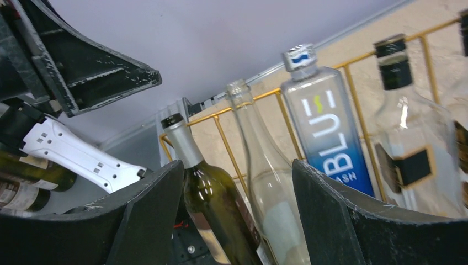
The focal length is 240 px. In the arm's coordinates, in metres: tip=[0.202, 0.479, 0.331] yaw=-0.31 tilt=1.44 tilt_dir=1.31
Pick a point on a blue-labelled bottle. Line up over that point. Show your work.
Blue-labelled bottle: at (314, 89)
Going straight down, the gripper lands at: (291, 242)
Error right in the image ≈ 0.062 m
Error up in the image ≈ 0.114 m
Image right, in the arm's axes = (cos(yaw), sin(yaw)) = (cos(-0.31), sin(-0.31)) = (0.952, -0.305)
Image up, in the arm's axes = (-sin(yaw), cos(yaw)) = (0.305, 0.952)
Move = error right × image right + error up × image up = 0.062 × (0.952, -0.305) + 0.114 × (0.305, 0.952) = (0.094, 0.090) m
Target = tip + move = (0.202, 0.479) + (0.094, 0.090) = (0.296, 0.569) m
Length of the move = √(0.094² + 0.090²) = 0.130 m
Already lined up (within 0.02 m)? 0.130 ≥ 0.02, so no
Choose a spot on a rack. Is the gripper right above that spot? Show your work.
Rack: at (420, 37)
Going straight down, the gripper lands at: (291, 242)
Error right in the image ≈ 0.187 m
Error up in the image ≈ 0.177 m
Image right, in the arm's axes = (cos(yaw), sin(yaw)) = (cos(-0.31), sin(-0.31)) = (0.952, -0.305)
Image up, in the arm's axes = (-sin(yaw), cos(yaw)) = (0.305, 0.952)
Move = error right × image right + error up × image up = 0.187 × (0.952, -0.305) + 0.177 × (0.305, 0.952) = (0.232, 0.111) m
Target = tip + move = (0.202, 0.479) + (0.232, 0.111) = (0.434, 0.590) m
Length of the move = √(0.232² + 0.111²) = 0.257 m
Lined up (within 0.02 m)? 0.257 ≥ 0.02, so no
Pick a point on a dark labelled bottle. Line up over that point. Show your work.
Dark labelled bottle: at (217, 208)
Going straight down, the gripper lands at: (291, 242)
Error right in the image ≈ -0.080 m
Error up in the image ≈ 0.037 m
Image right, in the arm's axes = (cos(yaw), sin(yaw)) = (cos(-0.31), sin(-0.31)) = (0.952, -0.305)
Image up, in the arm's axes = (-sin(yaw), cos(yaw)) = (0.305, 0.952)
Move = error right × image right + error up × image up = -0.080 × (0.952, -0.305) + 0.037 × (0.305, 0.952) = (-0.065, 0.060) m
Target = tip + move = (0.202, 0.479) + (-0.065, 0.060) = (0.137, 0.539) m
Length of the move = √((-0.065)² + 0.060²) = 0.088 m
Already lined up (within 0.02 m)? 0.088 ≥ 0.02, so no
